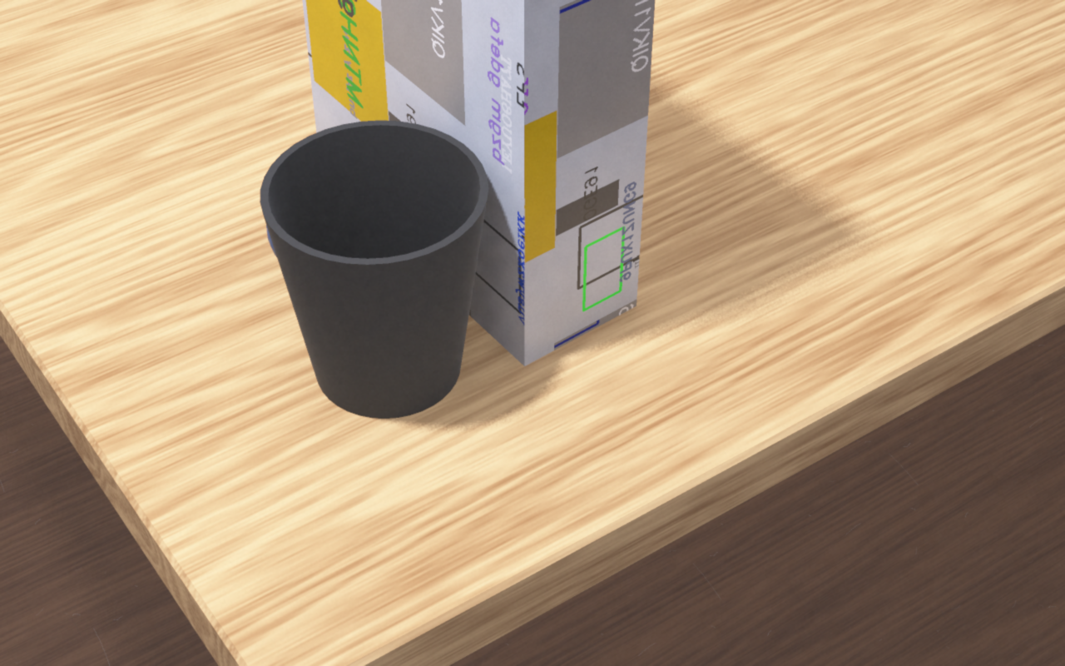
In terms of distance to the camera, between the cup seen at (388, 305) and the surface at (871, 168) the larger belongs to the surface at (871, 168).
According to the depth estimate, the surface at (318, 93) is 0.71 meters from the camera.
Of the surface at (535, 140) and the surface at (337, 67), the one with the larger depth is the surface at (337, 67).
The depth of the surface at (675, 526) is 0.63 meters.
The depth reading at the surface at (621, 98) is 0.61 meters.
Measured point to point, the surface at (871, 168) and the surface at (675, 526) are 0.21 meters apart.
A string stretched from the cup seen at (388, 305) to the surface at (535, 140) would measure 0.08 meters.
